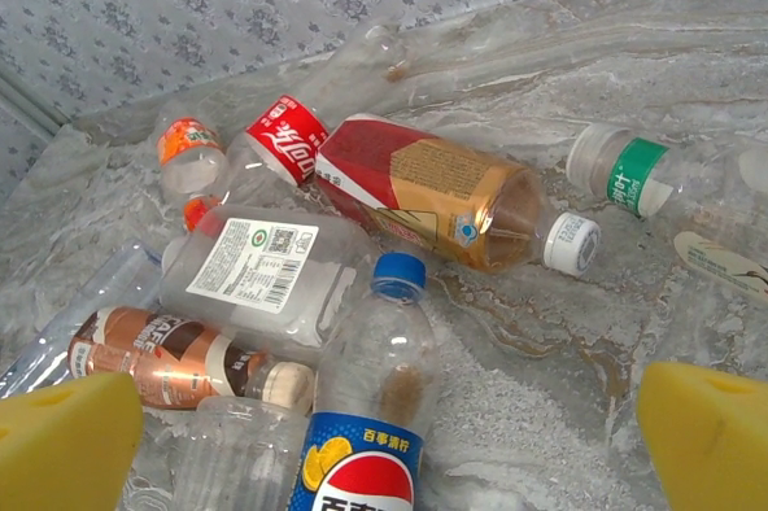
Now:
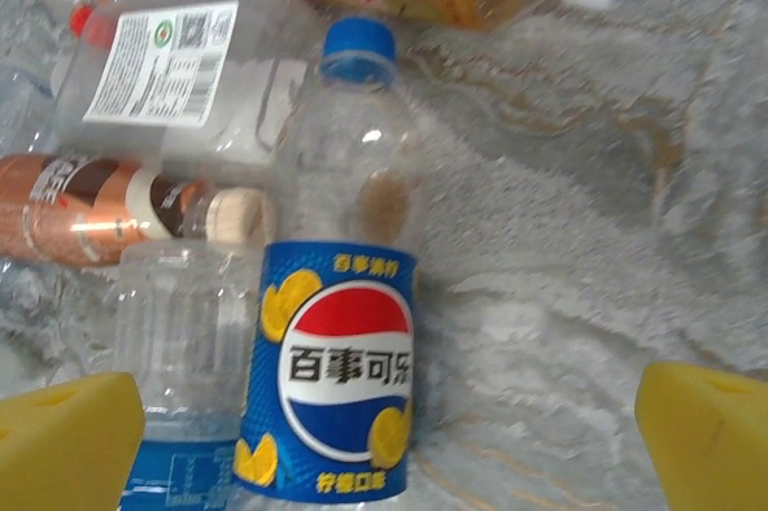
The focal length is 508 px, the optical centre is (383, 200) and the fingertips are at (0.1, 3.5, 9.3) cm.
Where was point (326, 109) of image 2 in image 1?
[368, 313]
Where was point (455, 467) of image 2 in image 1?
out of view
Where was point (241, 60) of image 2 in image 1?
[314, 268]
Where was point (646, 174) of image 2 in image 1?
[601, 399]
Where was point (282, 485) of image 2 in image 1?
out of view
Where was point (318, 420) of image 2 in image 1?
out of view
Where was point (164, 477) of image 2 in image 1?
out of view
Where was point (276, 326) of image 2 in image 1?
[314, 478]
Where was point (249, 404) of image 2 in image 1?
out of view
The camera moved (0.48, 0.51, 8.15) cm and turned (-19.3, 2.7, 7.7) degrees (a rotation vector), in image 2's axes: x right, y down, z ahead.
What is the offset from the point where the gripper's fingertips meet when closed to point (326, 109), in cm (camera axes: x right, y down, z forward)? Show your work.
Same point in image 1: (368, 313)
Lens distortion: small
With the camera's turn undone = (368, 313) rotated by (19.3, -2.7, -7.7) degrees = (348, 143)
Shift in y = 143 - 109 = 34 px
Pixels from centre = 143 - 200 = -57 px
Depth = (focal length * move down - pixels from centre * move ahead) / shift = (508 * 0.51 - (-57) * 8.15) / 34 = (259.08 - (-464.55)) / 34 = 723.63 / 34 = 21.3 cm
Right of the camera = (x - centre x) * depth / focal length = (326 - 383) * 21.3 / 508 = -2.4 cm
Down from the camera = (y - centre y) * depth / focal length = (109 - 200) * 21.3 / 508 = -3.8 cm
From the fingertips = (right, down, depth) - fingertips = (-2.4, -3.8, 21.3) - (0.1, 3.5, 9.3) = (-2.5, -7.3, 12.0) cm
Between the fingers? no
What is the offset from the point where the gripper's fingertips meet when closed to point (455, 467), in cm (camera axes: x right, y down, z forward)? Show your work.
Same point in image 1: out of view, so can't triangulate
Depth ~ 18.3 cm
Right of the camera = (x - centre x) * depth / focal length = (455 - 383) * 18.3 / 508 = 2.6 cm
Down from the camera = (y - centre y) * depth / focal length = (467 - 200) * 18.3 / 508 = 9.6 cm
From the fingertips = (right, down, depth) - fingertips = (2.6, 9.6, 18.3) - (0.1, 3.5, 9.3) = (2.5, 6.1, 9.0) cm
Between the fingers? no
